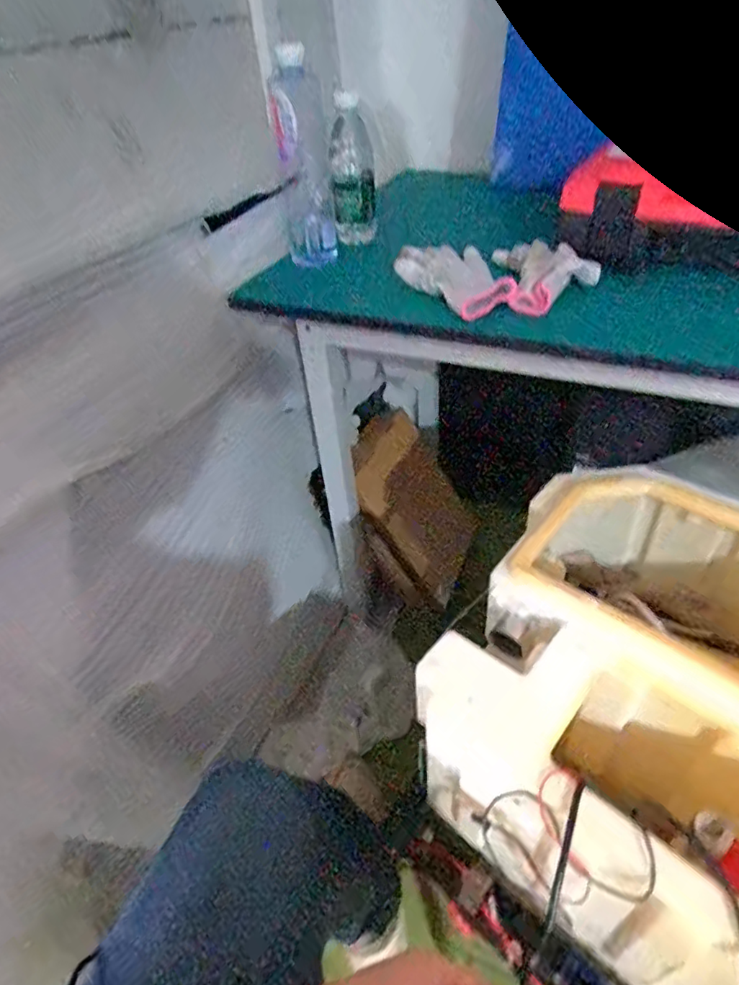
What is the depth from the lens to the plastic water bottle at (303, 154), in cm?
71.0
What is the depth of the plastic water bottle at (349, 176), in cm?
75.8
